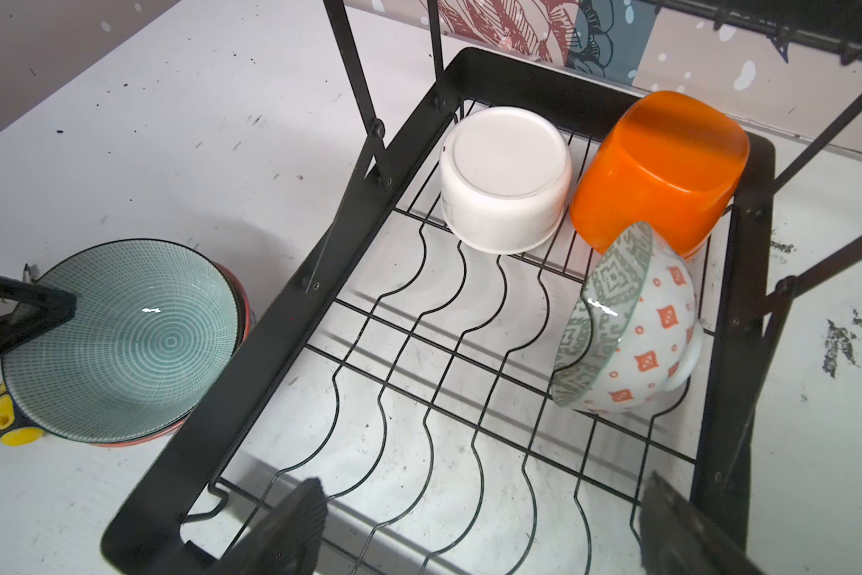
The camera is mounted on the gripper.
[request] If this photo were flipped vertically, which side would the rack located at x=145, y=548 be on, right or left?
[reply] left
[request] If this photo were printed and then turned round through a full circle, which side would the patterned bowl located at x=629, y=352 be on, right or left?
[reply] right
